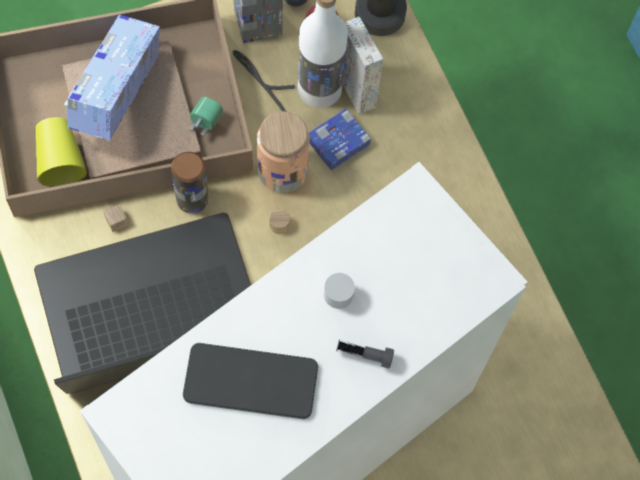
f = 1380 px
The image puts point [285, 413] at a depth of 5.4 ft.
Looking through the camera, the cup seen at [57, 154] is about 7.2 ft away.
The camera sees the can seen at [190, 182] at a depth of 7.0 ft.
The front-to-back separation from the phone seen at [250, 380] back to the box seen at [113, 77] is 1.8 ft.
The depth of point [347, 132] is 7.5 ft.
